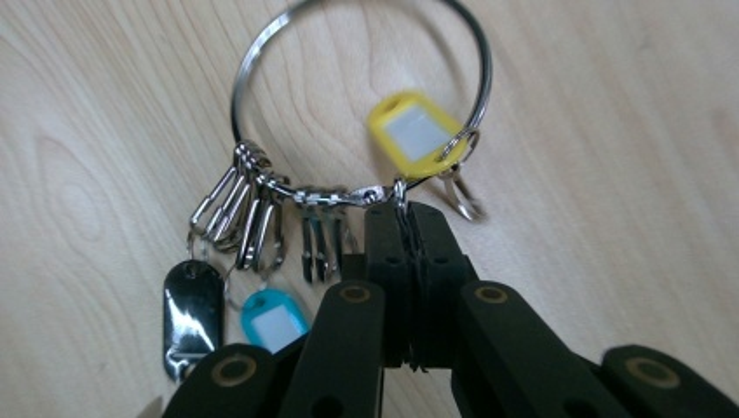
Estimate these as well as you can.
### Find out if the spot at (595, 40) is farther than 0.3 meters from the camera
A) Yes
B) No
B)

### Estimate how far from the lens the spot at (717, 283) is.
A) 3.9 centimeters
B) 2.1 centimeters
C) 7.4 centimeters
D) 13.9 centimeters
D)

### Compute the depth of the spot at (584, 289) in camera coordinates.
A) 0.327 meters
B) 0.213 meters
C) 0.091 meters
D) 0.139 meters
D)

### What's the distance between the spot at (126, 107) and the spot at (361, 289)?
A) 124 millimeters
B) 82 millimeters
A)

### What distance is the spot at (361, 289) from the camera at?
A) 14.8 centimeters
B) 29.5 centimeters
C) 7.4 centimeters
C)

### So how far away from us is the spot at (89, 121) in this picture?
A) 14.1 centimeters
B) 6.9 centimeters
A)

